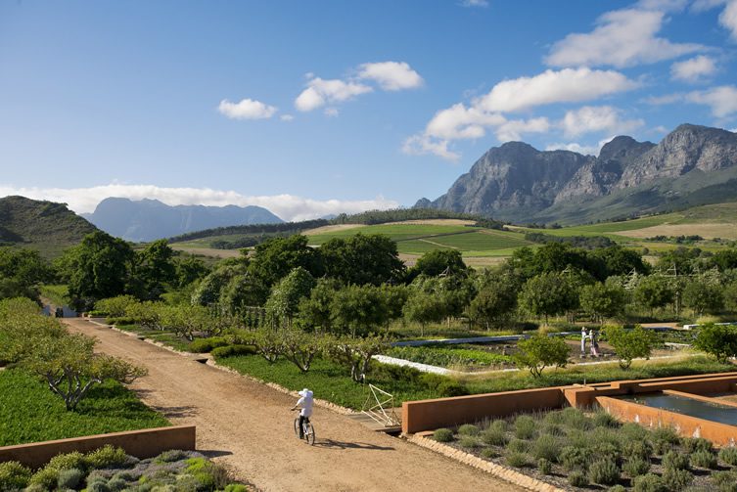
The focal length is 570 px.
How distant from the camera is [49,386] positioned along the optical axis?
63.6 ft

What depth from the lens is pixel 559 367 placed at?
23.8 meters

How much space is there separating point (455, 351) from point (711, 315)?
1216 inches

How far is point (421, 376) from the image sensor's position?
798 inches

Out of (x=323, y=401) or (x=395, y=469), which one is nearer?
(x=395, y=469)

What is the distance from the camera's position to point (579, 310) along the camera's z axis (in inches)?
2035

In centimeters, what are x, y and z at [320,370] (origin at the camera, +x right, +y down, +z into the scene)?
(-194, 502, 2314)

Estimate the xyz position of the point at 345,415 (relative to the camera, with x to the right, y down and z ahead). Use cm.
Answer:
(-69, 500, 1692)

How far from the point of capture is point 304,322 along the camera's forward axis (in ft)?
116

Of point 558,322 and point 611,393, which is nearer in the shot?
point 611,393

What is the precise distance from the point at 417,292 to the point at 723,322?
970 inches

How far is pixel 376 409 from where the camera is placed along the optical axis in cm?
1731

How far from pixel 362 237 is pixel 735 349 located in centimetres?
4591

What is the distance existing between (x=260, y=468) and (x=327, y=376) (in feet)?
32.0

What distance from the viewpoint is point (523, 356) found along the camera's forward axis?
21.4 m

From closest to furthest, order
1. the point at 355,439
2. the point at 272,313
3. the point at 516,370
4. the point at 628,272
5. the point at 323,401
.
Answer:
the point at 355,439 < the point at 323,401 < the point at 516,370 < the point at 272,313 < the point at 628,272

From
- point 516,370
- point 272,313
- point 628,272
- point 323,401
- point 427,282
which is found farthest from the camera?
point 628,272

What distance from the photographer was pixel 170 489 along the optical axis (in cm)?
1006

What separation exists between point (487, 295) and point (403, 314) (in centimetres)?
603

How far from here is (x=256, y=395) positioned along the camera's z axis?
63.7 feet

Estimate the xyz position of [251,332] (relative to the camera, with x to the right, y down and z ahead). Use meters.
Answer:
(-6.50, 4.77, 31.69)

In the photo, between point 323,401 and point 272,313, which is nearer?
point 323,401

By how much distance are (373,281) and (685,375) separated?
4353 cm
